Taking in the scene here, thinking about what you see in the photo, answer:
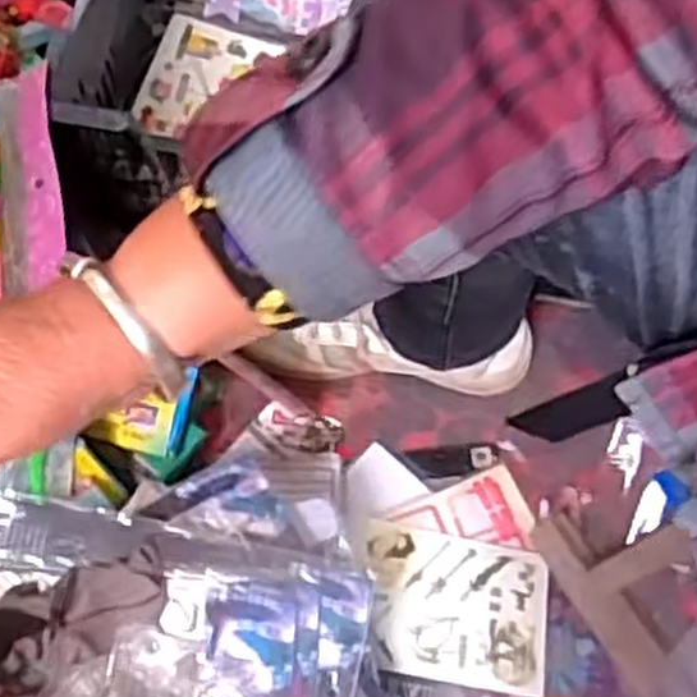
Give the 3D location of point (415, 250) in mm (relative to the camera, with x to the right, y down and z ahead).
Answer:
(21, -32, 347)

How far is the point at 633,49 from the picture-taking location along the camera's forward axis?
31.8 cm

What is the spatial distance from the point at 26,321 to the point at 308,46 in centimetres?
12.9

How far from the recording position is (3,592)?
66.5cm

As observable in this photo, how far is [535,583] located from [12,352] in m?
0.55

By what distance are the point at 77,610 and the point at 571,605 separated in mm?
369

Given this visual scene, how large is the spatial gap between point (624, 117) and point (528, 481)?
0.52 m

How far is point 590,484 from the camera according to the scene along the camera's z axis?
81.4cm

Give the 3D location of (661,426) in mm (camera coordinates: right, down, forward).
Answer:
(136, 36, 466)

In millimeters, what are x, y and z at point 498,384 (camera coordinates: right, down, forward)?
(114, 30, 813)

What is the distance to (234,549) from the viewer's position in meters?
0.69

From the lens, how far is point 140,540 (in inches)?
26.85

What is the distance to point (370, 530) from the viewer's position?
77.3cm

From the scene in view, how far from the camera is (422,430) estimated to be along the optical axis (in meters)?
0.82

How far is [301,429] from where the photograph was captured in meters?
0.81

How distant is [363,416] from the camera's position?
32.18 inches
